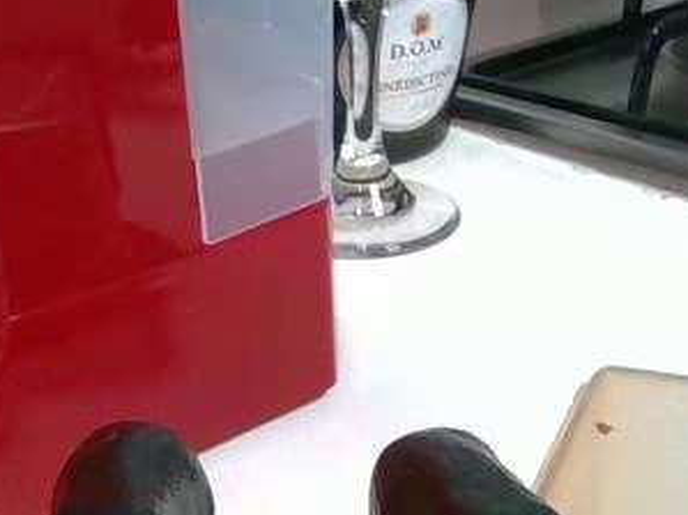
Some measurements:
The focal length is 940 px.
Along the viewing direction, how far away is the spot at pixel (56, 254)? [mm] About 172 mm.
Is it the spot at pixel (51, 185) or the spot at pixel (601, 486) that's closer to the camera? That's the spot at pixel (51, 185).
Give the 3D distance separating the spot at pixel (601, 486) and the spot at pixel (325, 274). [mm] Around 79 mm, point to point.
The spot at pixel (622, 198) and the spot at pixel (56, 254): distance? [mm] Roughly 240 mm in a straight line.
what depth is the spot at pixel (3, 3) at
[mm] 151 mm from the camera.
